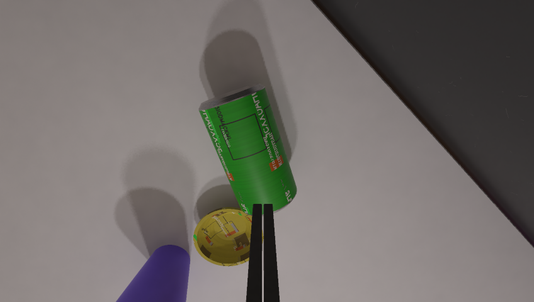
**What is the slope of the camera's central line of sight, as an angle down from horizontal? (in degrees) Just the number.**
71

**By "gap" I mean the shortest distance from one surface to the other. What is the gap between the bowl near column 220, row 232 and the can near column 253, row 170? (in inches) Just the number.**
0.4

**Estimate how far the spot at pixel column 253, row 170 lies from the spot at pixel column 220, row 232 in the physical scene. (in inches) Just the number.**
5.5

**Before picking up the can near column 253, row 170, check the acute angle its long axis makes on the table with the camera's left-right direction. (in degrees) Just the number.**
72

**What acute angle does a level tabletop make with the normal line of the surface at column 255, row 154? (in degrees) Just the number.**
80

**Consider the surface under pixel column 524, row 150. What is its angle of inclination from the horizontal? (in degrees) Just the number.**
90

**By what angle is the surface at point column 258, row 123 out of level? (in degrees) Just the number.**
31

